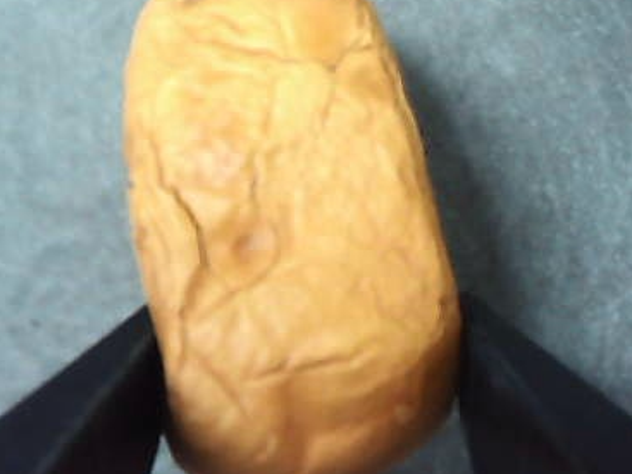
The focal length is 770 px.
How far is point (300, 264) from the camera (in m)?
0.10
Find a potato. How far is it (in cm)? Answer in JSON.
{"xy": [300, 285], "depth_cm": 10.0}
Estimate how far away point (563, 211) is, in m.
0.15
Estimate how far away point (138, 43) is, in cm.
12.2
